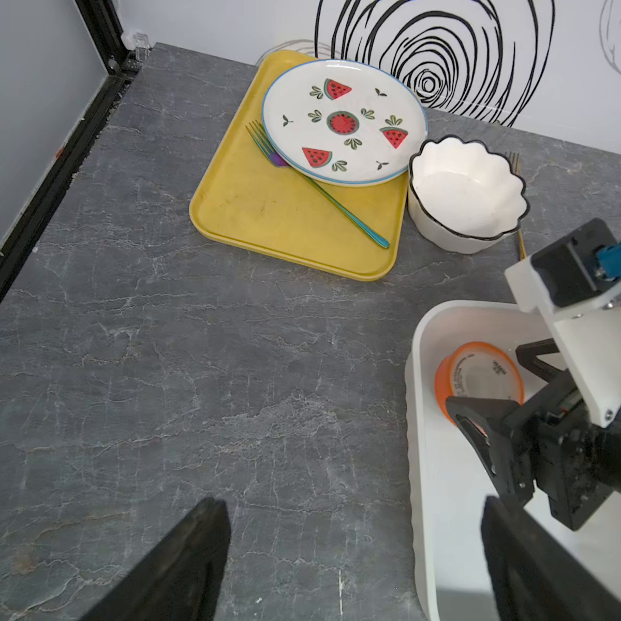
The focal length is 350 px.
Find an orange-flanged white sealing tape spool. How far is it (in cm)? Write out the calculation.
Position in the image: (476, 371)
Endpoints: (435, 390), (514, 367)
Apparent span = √((514 − 435)² + (390 − 367)²) = 82 px
Physical span ≈ 7.2 cm
Distance = focal length × physical span ÷ apparent span = 350 × 7.2 ÷ 82 = 30.7 cm
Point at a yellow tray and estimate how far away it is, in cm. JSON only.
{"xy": [255, 208], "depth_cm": 38.4}
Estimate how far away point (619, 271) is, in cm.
17.4
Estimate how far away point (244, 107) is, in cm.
43.1
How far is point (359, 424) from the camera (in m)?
0.311
